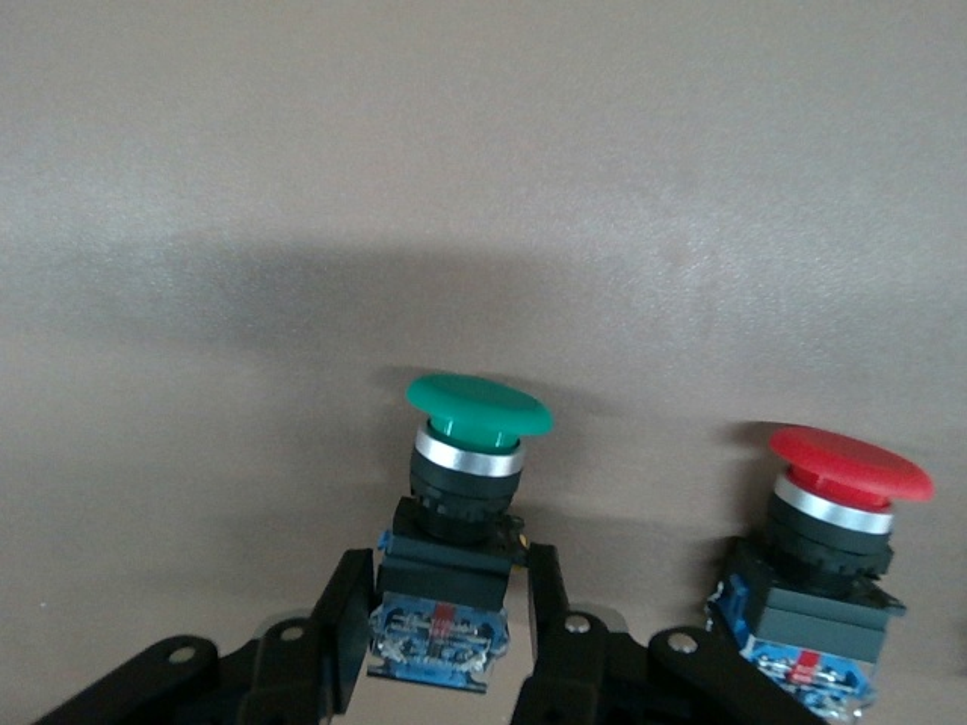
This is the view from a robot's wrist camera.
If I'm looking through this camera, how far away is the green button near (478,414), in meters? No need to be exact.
It's roughly 0.15 meters from the lens.
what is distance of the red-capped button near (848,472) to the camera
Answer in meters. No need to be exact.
The depth is 0.15 meters.
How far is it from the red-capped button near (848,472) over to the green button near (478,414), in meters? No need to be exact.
~0.09 meters
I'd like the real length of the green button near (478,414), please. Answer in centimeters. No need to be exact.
Estimated 4 centimeters.
